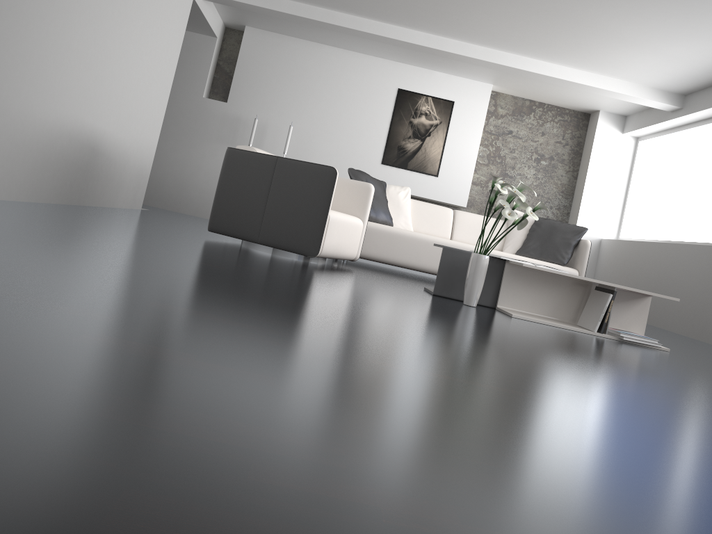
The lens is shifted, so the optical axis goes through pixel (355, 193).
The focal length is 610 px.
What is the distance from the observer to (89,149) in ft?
15.2

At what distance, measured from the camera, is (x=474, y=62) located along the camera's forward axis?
22.0 ft

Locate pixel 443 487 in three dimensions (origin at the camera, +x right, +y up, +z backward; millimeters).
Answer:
(112, -374, -781)

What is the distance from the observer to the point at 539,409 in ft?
4.40

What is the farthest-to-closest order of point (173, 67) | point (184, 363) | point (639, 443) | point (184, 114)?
point (184, 114) > point (173, 67) > point (639, 443) > point (184, 363)

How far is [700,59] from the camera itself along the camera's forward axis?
18.4ft

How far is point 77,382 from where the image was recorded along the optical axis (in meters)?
0.86

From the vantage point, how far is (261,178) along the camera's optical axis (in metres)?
4.19

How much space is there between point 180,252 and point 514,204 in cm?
196

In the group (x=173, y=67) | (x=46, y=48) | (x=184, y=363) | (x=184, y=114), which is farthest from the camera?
(x=184, y=114)

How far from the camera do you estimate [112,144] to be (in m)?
5.08

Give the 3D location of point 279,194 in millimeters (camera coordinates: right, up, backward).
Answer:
(-518, -5, -4128)

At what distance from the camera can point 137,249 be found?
2.62 metres

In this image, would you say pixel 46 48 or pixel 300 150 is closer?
pixel 46 48

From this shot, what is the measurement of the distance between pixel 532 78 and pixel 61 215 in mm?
5142

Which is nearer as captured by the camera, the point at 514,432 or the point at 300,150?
the point at 514,432

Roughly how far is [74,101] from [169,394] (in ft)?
12.5

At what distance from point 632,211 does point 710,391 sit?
19.8 feet

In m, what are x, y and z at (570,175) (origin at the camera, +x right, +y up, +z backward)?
(2.87, 0.24, -8.20)

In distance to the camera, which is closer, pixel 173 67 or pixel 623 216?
pixel 173 67

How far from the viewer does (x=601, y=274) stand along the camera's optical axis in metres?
7.67

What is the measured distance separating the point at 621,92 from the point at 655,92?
371 mm

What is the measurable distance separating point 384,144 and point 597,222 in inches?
116
